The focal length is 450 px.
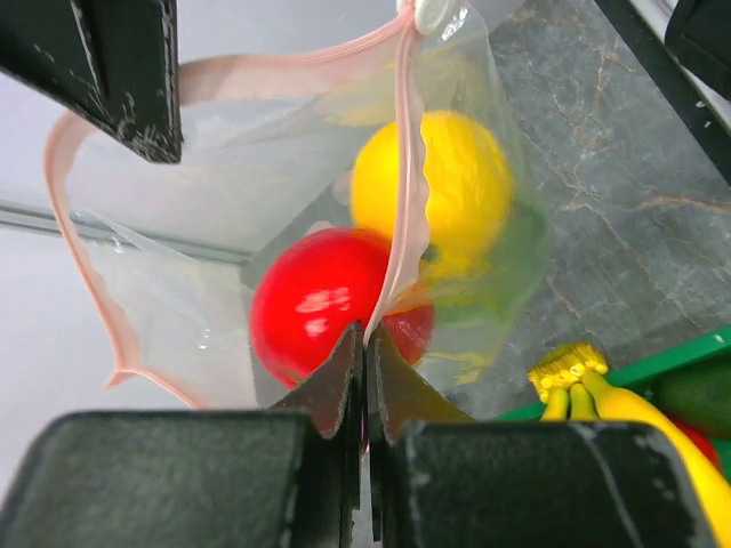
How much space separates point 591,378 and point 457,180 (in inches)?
8.51

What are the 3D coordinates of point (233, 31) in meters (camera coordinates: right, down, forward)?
(-0.156, -0.275, 0.499)

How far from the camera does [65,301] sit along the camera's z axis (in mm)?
660

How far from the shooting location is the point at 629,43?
410mm

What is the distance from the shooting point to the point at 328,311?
16.3 centimetres

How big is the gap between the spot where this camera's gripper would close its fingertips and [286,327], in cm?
3.7

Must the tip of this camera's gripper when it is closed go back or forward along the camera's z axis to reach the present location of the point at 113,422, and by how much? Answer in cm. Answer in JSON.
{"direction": "back", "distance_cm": 11.5}

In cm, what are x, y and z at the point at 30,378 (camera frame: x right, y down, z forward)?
(-45.6, 13.7, 59.0)

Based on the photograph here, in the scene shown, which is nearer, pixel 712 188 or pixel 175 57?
pixel 175 57

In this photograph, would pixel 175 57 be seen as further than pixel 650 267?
No

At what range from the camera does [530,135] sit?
0.468 metres

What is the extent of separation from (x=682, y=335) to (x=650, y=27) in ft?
0.898

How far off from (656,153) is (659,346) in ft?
0.538

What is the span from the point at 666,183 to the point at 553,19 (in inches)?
8.71

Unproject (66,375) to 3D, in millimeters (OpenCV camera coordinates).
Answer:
(-427, 139, 619)

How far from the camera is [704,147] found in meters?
0.357

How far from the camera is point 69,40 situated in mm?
132

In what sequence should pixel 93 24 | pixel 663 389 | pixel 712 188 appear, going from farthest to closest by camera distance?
pixel 712 188 > pixel 663 389 > pixel 93 24

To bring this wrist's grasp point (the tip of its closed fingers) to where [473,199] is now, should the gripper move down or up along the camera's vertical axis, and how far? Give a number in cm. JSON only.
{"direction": "up", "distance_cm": 5.1}

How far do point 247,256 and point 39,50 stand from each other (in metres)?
0.774

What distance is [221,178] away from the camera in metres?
0.694

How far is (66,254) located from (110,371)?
0.655ft

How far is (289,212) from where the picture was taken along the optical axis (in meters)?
0.813

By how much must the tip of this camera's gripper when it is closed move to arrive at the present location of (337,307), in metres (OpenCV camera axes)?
(-0.011, -0.007, 0.013)

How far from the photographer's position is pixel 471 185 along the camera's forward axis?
0.610ft

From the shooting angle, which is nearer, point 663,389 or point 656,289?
point 663,389

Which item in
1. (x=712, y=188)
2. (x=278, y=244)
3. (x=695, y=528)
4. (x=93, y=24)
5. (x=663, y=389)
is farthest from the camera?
(x=278, y=244)
